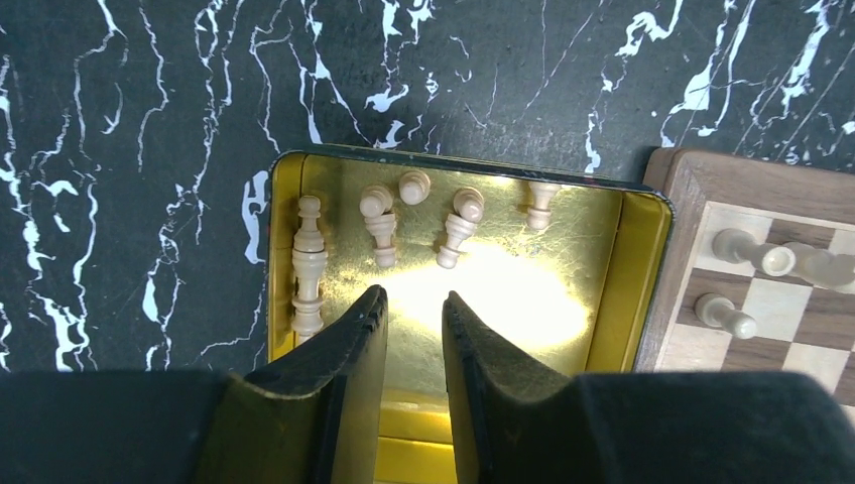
Input: Tell me the sideways distance I'd have to cover to line up with the gold tray near column 557, row 282. Use m. Roughly is fine.
Output: Right by 0.08 metres.
Input: In the left-right direction, how far is the small cream pawn near column 717, row 312 from the fingers, in m? Roughly is fine.
Output: Right by 0.15 metres.
Input: The gripper tips — how far from the board near column 803, row 313, in m? Roughly is fine.
Output: 0.21 metres.
Input: gripper pushed 0.016 metres where it points... still short of the small cream pawn near column 717, row 312? True or false?
Output: True.
